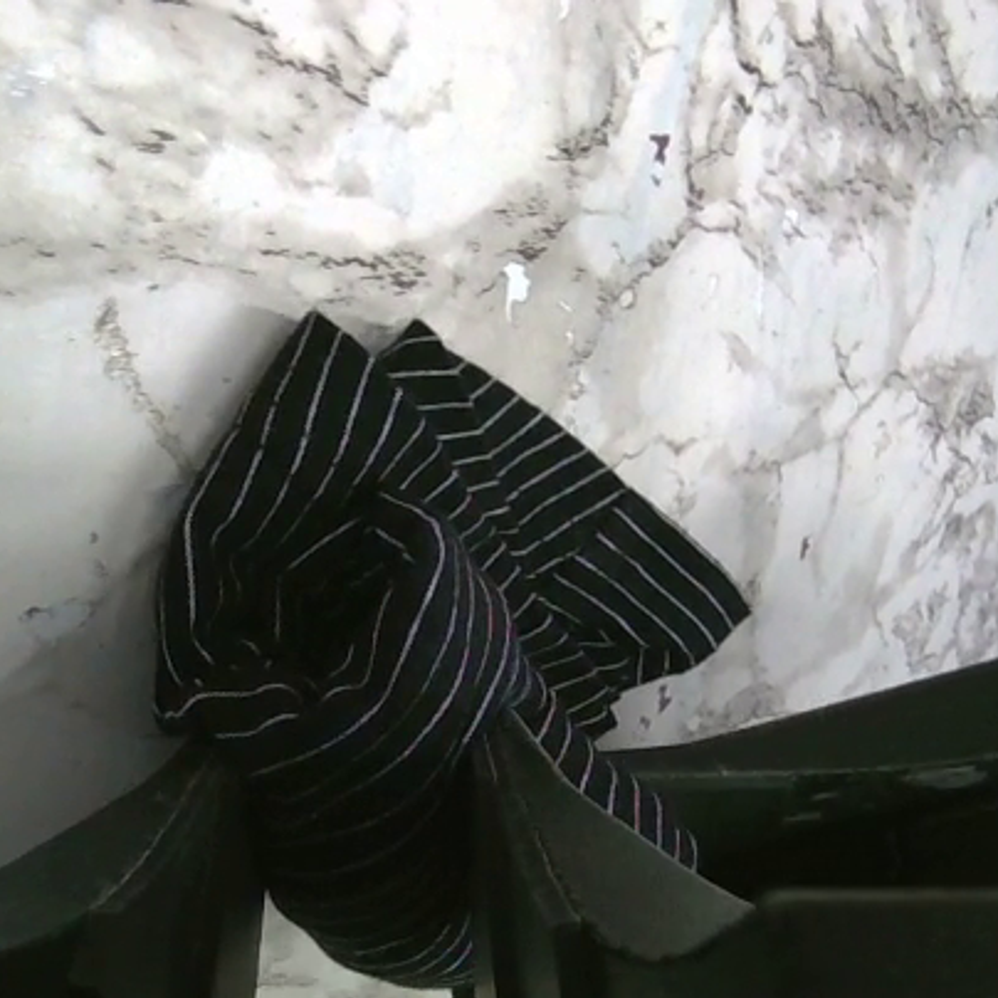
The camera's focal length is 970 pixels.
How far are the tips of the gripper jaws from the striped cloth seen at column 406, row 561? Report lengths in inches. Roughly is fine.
About 1 in.
